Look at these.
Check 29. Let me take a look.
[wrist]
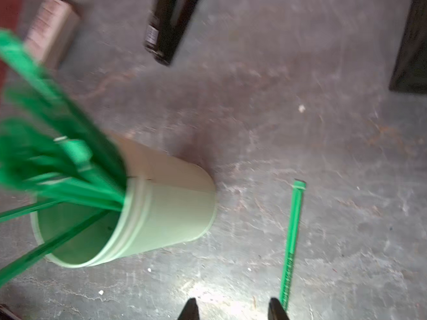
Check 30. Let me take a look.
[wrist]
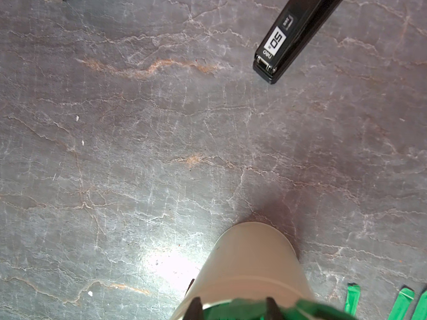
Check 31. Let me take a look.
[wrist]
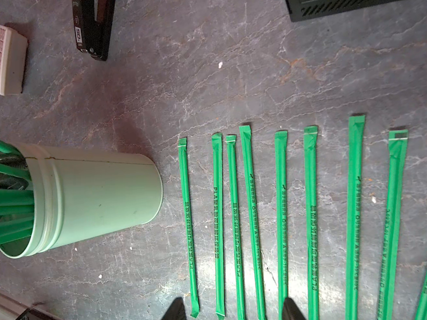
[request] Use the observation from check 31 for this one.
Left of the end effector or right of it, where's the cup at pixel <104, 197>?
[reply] Left, I think.
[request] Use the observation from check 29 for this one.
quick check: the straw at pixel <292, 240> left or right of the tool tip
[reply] From what I can see, right.
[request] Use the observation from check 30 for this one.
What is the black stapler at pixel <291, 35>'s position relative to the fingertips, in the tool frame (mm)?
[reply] To get to the black stapler at pixel <291, 35>: 51 mm to the right, 117 mm up and 182 mm forward.
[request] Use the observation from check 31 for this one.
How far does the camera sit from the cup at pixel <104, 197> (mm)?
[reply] It's about 248 mm away.
